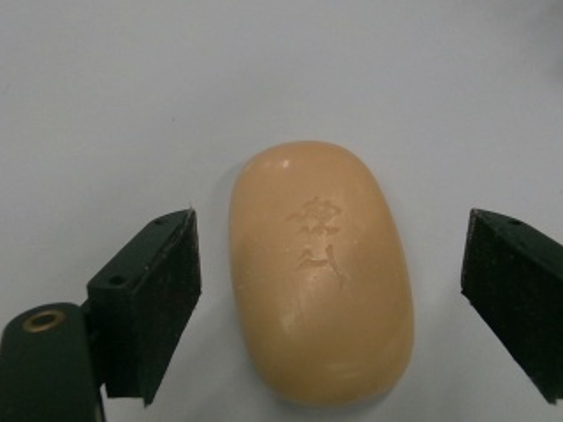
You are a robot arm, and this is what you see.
Q1. farther from camera: the soap bar at x=321, y=268 or the spot at pixel x=189, y=69?
A1. The spot at pixel x=189, y=69.

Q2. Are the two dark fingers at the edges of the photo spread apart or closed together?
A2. They are spread apart, with a gap between them.

Q3. Could you figure out which of the spot at pixel x=0, y=71 and the spot at pixel x=203, y=301 is farther away?
A3. The spot at pixel x=0, y=71.

Q4. which of the spot at pixel x=393, y=210 and the spot at pixel x=329, y=178 does the camera see from farther away
A4. The spot at pixel x=393, y=210.

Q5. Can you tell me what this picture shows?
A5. A peach-orange bar of soap lies on a plain pale grey surface, with two dark gripper fingers on either side of it.

Q6. I'd like to know the distance between the spot at pixel x=203, y=301 and the soap bar at x=321, y=268.
A6. 4.7 centimeters.

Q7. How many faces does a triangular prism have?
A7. Five faces

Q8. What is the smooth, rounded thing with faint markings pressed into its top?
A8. It looks like a bar of soap.

